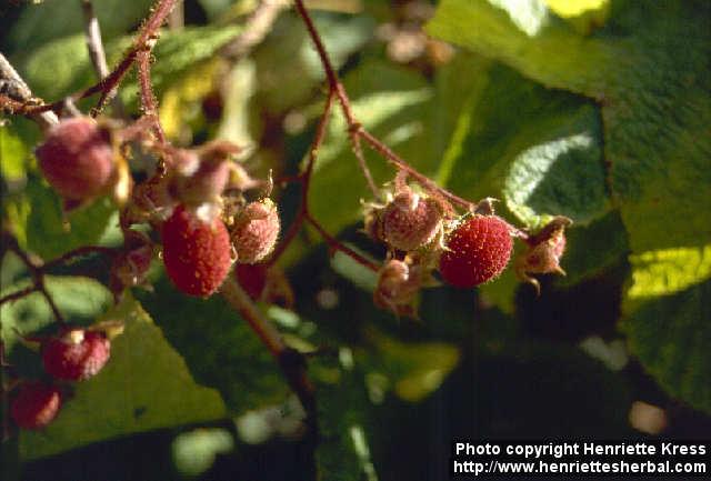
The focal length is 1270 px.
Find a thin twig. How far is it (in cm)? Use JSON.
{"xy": [282, 358], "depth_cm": 27.9}
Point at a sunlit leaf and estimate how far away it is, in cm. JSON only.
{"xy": [127, 391], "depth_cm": 28.9}
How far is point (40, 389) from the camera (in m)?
0.275
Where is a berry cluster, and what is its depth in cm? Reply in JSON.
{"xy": [164, 203], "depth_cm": 21.6}
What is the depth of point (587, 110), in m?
0.269
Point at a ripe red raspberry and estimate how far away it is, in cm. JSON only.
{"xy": [196, 252], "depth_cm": 20.9}
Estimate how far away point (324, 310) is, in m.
0.337
